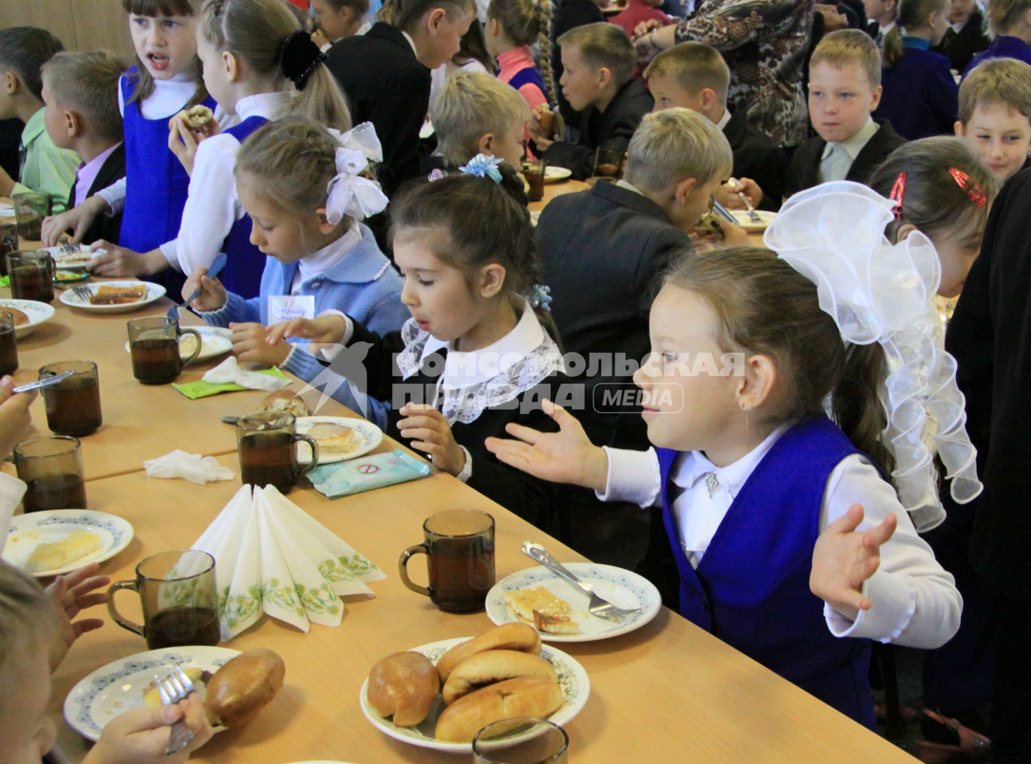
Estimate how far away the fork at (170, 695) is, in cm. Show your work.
Edges: (174, 664), (185, 747)
True size ≈ 8.7 cm
Apparent size = √((185 − 174)² + (747 − 664)²) = 84 px
Focal length ≈ 950 px
Distance = focal length × true size ÷ apparent size = 950 × 8.7 ÷ 84 = 98.4 cm
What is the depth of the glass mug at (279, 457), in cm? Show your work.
Edges: (283, 411), (283, 494)
True size ≈ 13.3 cm
Apparent size = 494 − 411 = 83 px
Distance = focal length × true size ÷ apparent size = 950 × 13.3 ÷ 83 = 152.2 cm
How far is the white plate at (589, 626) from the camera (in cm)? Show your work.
Edges: (485, 606), (661, 598)
True size ≈ 23.1 cm
Apparent size = √((661 − 485)² + (606 − 598)²) = 176 px
Distance = focal length × true size ÷ apparent size = 950 × 23.1 ÷ 176 = 124.7 cm
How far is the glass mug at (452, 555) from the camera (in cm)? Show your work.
Edges: (450, 509), (450, 612)
True size ≈ 13.2 cm
Apparent size = 612 − 509 = 103 px
Distance = focal length × true size ÷ apparent size = 950 × 13.2 ÷ 103 = 121.7 cm
